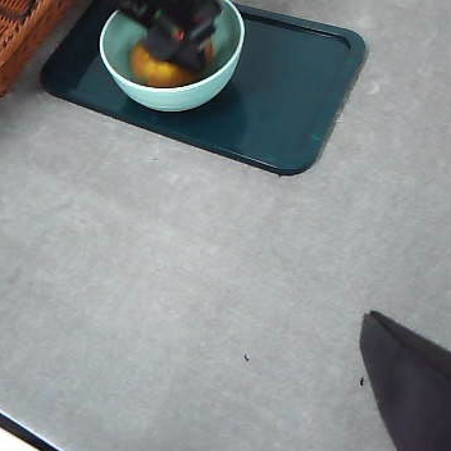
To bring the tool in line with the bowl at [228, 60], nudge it right.
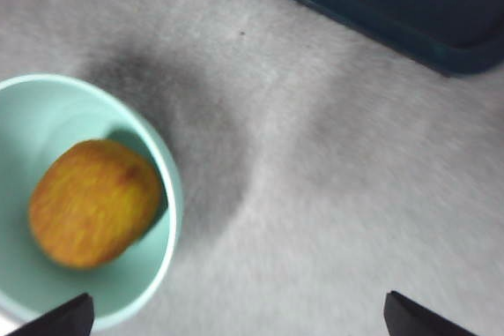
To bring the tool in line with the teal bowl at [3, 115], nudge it left.
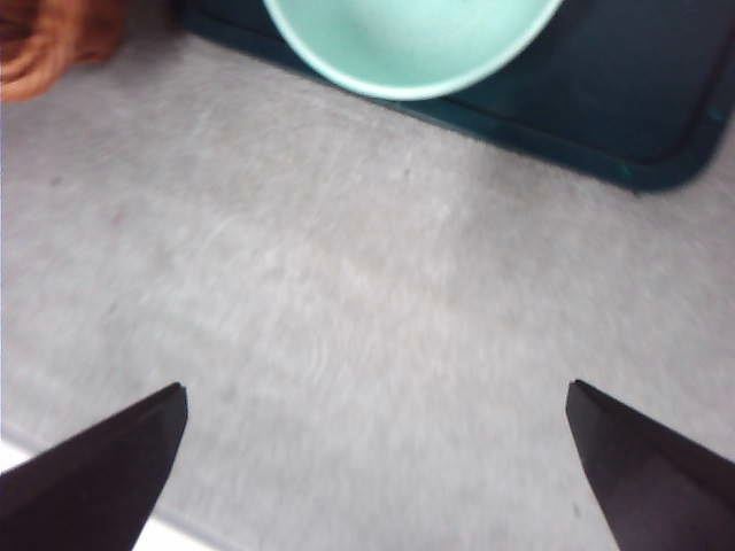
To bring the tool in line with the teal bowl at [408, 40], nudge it right.
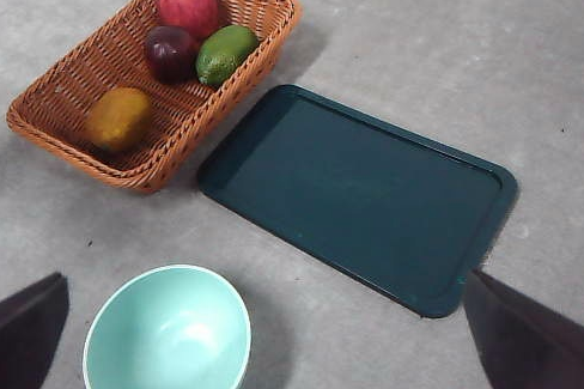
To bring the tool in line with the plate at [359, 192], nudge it right.
